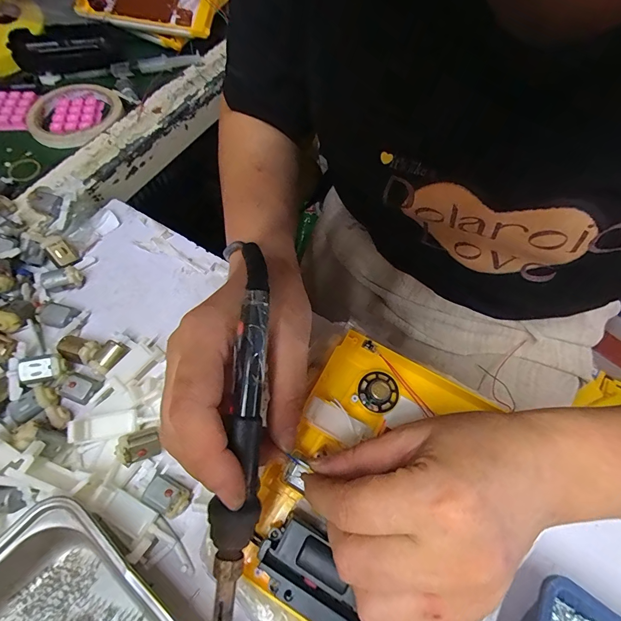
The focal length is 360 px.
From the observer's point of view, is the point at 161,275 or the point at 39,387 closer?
the point at 39,387

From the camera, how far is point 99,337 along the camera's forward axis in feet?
0.969

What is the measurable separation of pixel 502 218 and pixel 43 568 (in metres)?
0.345

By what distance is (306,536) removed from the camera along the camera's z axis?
0.184 m

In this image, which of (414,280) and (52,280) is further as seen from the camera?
(414,280)

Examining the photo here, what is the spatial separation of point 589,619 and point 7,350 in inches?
16.12

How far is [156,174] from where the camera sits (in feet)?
1.365

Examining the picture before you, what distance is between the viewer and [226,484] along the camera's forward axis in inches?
5.64

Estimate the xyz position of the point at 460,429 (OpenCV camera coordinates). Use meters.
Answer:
(0.072, 0.057, 0.170)

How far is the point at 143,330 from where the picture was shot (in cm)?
30.3

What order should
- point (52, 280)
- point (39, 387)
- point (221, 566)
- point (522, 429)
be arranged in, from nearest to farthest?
point (221, 566)
point (522, 429)
point (39, 387)
point (52, 280)

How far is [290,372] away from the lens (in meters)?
0.189

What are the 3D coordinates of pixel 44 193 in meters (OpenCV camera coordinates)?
(-0.239, -0.106, 0.322)

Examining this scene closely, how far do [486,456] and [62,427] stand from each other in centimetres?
27.2

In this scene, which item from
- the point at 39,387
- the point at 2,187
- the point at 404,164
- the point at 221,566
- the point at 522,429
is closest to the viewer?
the point at 221,566

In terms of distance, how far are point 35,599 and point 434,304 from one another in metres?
0.374

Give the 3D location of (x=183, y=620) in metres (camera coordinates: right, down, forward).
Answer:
(-0.077, 0.188, 0.217)

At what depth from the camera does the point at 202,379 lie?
15.4cm

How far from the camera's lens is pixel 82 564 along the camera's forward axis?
225mm

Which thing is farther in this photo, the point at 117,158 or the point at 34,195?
the point at 117,158

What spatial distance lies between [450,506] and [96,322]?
0.292 metres

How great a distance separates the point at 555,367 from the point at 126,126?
518 mm

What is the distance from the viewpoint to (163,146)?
0.405 metres
